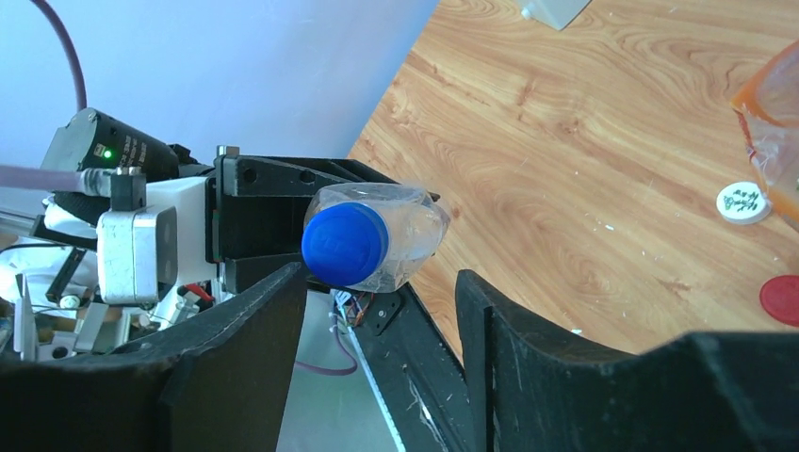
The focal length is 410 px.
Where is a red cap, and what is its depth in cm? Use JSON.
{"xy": [773, 292], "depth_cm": 26.4}
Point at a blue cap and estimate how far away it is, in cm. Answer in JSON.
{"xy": [345, 235], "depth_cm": 14.2}
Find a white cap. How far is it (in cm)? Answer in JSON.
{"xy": [741, 202], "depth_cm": 28.8}
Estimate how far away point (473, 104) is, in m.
0.563
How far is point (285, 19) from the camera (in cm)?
66.5
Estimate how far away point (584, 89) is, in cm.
43.0
